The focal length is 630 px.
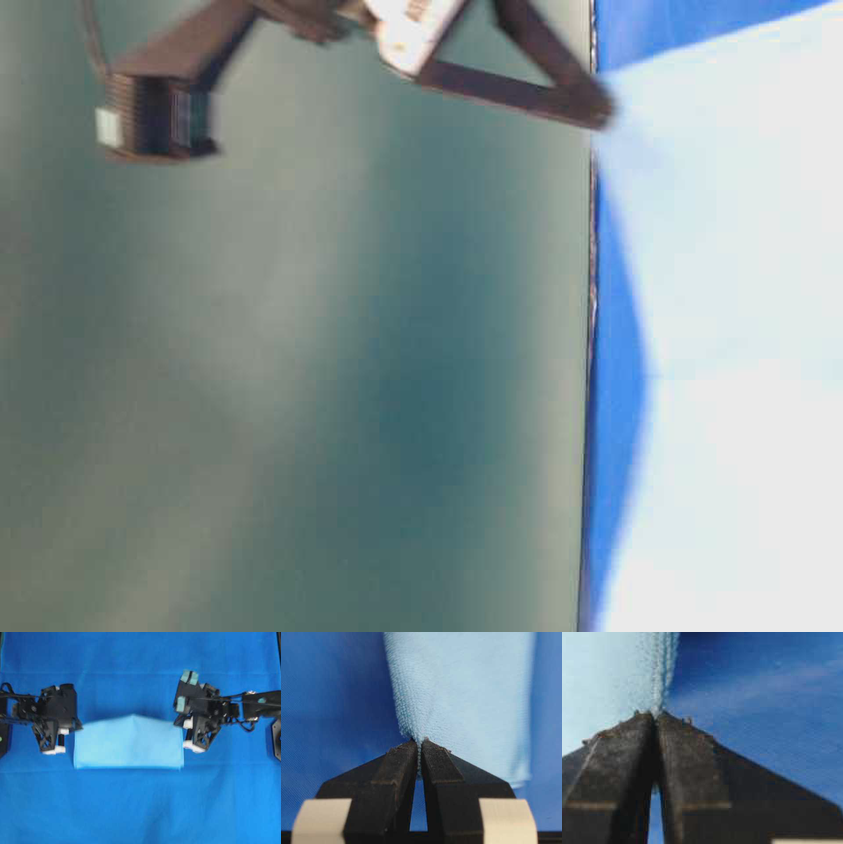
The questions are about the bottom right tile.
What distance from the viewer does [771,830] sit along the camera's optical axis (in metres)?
0.082

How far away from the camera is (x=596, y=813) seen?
88mm

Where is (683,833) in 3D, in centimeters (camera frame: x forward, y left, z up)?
(8.5, 0.3, -1.3)

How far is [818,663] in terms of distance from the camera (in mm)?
258

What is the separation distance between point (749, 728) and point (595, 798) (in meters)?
0.169

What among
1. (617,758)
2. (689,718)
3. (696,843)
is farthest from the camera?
(689,718)

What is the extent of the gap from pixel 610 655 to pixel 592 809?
0.553 ft

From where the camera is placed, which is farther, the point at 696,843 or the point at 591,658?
the point at 591,658

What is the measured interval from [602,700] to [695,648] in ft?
0.140

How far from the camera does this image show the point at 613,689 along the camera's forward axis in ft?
0.825

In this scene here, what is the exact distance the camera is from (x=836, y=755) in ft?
0.858

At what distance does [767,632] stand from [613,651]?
0.063 m

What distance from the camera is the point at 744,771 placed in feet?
0.343

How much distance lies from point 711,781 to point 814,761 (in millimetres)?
166

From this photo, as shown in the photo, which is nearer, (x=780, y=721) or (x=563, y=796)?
(x=563, y=796)

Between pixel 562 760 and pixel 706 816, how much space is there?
3.5 cm

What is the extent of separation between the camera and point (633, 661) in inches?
9.88

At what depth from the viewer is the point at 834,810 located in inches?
3.44

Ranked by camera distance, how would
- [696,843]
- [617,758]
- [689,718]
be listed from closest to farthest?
[696,843] < [617,758] < [689,718]

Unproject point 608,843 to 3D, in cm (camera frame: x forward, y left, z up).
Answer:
(8.7, 1.3, -1.4)

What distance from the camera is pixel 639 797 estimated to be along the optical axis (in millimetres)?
121

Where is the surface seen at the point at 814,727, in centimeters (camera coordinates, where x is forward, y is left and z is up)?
(26.0, -4.5, 0.4)
